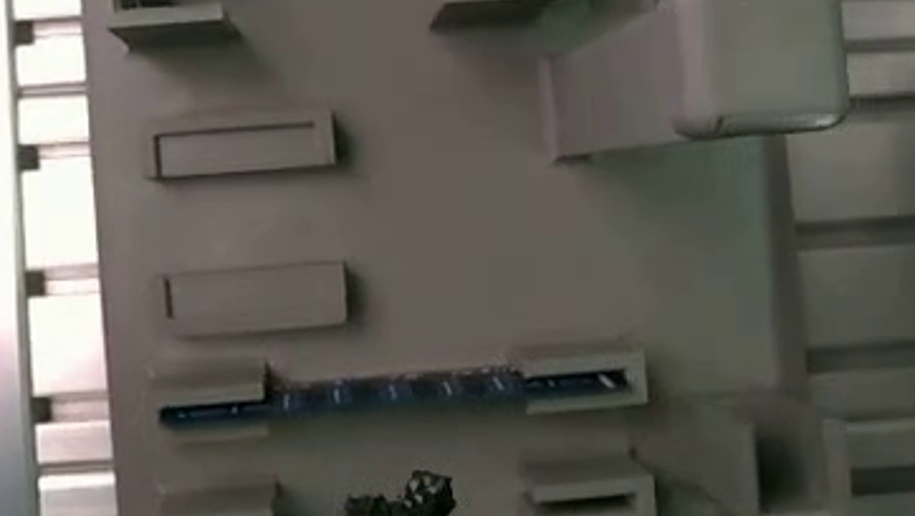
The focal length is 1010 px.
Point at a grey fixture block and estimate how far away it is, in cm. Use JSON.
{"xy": [216, 145], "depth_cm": 30.2}
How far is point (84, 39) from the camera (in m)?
0.313
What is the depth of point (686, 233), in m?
0.314
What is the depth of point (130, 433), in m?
0.308
